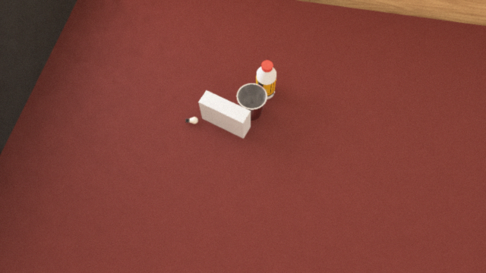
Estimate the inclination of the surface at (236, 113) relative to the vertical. 90 deg
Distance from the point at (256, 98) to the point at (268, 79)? 3.0 in
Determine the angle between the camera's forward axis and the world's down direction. 25 deg
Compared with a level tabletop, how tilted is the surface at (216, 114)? 89 deg
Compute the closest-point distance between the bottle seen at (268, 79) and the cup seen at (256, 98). 0.4 in
